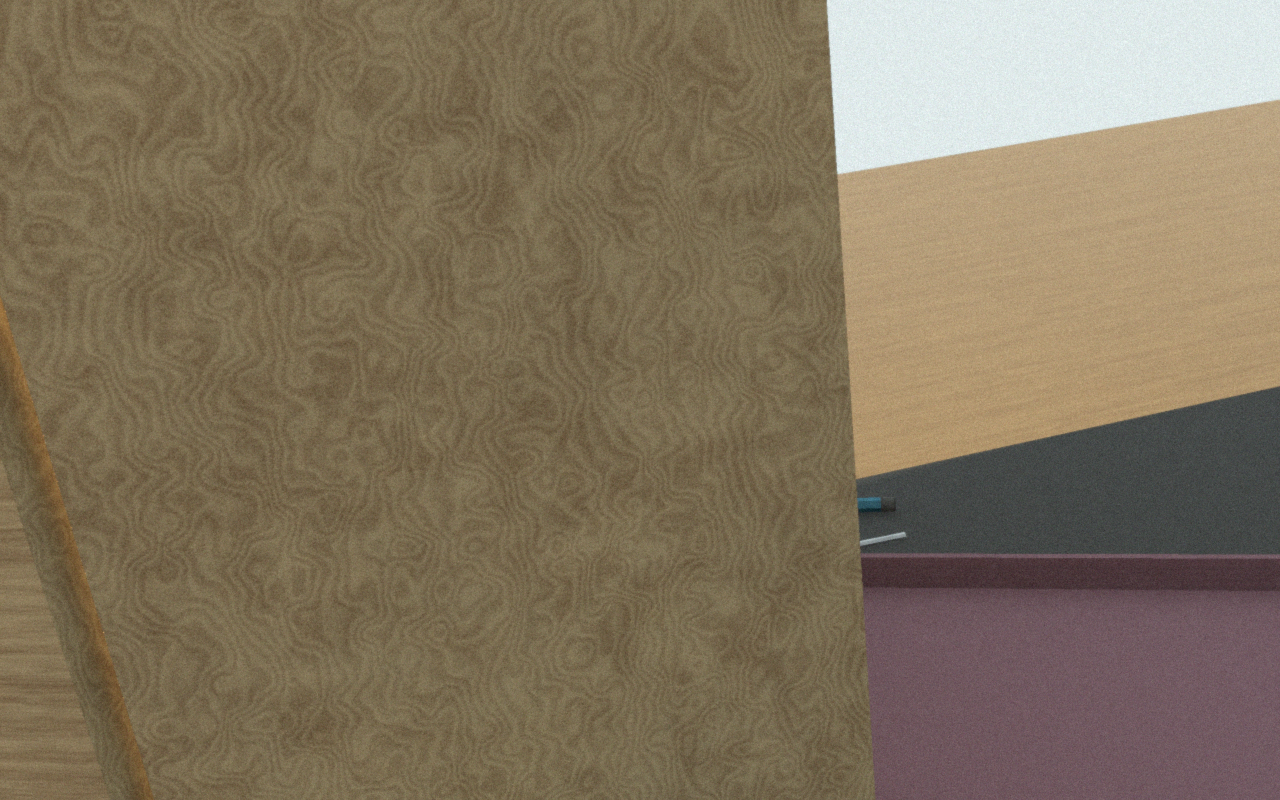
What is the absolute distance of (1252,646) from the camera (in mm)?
612

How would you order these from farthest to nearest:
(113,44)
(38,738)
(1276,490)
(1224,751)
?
1. (1276,490)
2. (1224,751)
3. (38,738)
4. (113,44)

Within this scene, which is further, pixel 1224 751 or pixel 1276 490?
pixel 1276 490

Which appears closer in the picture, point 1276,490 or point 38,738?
point 38,738

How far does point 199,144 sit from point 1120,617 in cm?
53.8

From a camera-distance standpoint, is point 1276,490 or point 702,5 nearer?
point 702,5

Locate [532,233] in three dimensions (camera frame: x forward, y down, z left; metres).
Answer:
(0.294, -0.039, 0.025)

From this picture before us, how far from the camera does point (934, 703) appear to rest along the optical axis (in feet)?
1.964

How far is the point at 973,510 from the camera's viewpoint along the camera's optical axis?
2.571 feet

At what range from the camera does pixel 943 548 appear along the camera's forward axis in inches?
29.26

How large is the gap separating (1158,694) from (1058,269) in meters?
3.353

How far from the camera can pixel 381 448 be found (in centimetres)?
29.6

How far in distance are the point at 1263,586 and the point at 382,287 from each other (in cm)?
54.4

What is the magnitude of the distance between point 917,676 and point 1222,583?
0.176 m

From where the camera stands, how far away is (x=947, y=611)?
67.3 cm

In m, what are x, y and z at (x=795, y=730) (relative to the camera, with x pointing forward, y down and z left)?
(0.366, 0.096, -0.045)

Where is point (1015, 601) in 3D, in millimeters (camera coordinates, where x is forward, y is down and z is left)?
(674, 107, -200)

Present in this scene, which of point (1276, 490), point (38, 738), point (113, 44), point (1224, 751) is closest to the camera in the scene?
point (113, 44)

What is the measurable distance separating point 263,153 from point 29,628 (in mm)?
117

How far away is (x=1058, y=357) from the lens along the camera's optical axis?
120.90 inches

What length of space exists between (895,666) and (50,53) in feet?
1.625

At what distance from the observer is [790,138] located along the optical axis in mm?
311

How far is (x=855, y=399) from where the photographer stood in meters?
2.969
